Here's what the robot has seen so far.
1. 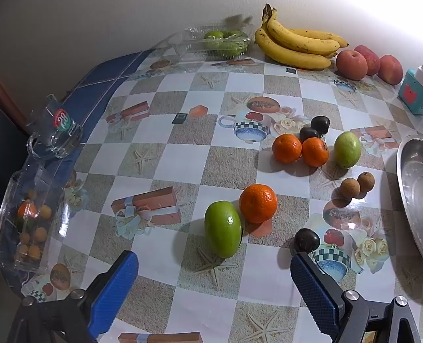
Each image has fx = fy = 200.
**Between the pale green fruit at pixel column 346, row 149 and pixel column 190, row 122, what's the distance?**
~22.4 cm

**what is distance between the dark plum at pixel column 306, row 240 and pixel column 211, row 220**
~9.5 cm

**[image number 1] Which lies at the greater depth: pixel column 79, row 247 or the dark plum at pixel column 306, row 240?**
pixel column 79, row 247

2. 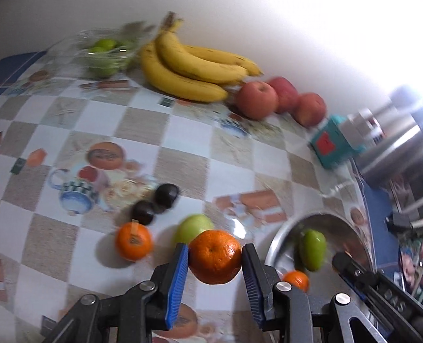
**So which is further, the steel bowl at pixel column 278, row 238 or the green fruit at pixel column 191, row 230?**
the steel bowl

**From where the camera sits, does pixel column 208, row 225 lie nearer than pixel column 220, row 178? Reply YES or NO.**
YES

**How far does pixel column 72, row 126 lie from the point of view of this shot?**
~22.4 cm

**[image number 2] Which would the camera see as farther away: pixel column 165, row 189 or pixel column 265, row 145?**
pixel column 265, row 145

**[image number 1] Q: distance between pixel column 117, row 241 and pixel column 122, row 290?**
~16.0 cm

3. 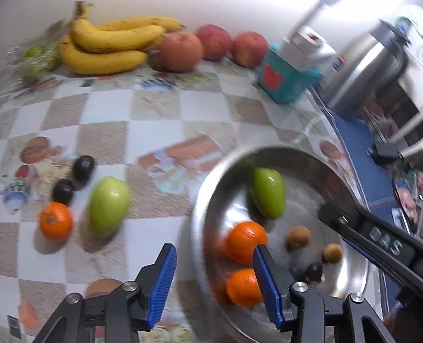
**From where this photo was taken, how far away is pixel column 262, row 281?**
~8.4 cm

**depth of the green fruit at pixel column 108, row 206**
~14.4 cm

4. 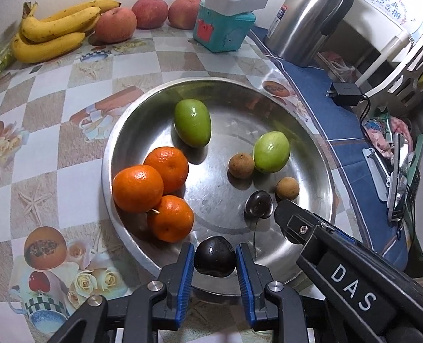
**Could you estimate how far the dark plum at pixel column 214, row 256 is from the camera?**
~10.5 cm

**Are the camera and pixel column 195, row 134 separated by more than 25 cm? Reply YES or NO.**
NO

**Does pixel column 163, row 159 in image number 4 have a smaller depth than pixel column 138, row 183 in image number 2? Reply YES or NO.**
YES

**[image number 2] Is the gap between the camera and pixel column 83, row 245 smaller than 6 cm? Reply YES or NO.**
NO

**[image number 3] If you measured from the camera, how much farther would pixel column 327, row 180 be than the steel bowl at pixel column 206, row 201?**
~6.8 cm

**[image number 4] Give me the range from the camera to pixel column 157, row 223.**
~13.6 cm

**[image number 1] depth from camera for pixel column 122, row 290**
~7.9 cm

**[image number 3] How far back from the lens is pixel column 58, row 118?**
~20.4 cm

